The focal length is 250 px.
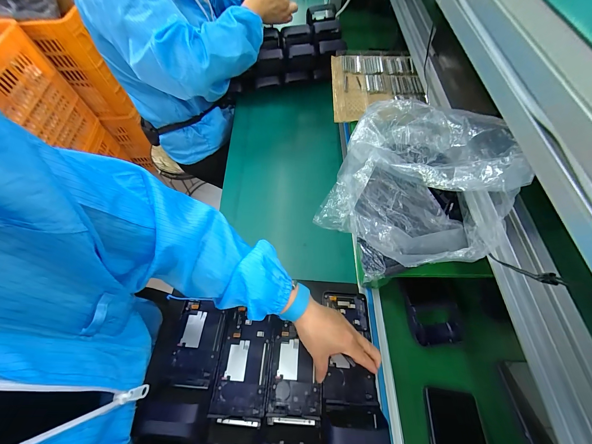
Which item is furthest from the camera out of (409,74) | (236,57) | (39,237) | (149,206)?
(409,74)

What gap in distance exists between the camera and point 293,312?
1.178 feet

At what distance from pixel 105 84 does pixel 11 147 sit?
1284 millimetres

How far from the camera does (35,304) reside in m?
0.181

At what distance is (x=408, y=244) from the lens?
356 mm

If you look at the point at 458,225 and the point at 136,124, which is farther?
the point at 136,124

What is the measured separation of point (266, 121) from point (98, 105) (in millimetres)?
971

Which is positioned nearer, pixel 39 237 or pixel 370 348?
pixel 39 237

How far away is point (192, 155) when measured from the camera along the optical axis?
88.6 cm

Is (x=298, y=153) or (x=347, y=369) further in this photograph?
(x=298, y=153)

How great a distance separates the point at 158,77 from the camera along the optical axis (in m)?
0.547

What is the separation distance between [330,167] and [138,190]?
0.535 metres

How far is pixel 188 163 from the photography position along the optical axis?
3.014 feet

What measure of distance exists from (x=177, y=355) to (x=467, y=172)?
0.479 metres

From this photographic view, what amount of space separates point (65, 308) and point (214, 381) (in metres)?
0.257

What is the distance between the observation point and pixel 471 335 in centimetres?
45.8

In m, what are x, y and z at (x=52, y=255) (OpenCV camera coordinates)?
(-0.183, 0.025, 0.188)

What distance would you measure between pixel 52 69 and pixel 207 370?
4.447ft

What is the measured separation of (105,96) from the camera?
1.144 metres

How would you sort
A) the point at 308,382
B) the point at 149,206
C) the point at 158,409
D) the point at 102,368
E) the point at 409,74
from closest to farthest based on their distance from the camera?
the point at 102,368
the point at 149,206
the point at 158,409
the point at 308,382
the point at 409,74

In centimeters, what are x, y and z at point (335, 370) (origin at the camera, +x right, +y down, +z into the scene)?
(6.0, 22.9, 38.4)

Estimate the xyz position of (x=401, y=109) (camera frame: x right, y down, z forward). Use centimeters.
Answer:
(13.8, -14.7, 32.7)

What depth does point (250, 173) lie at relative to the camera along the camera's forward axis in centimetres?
75.3
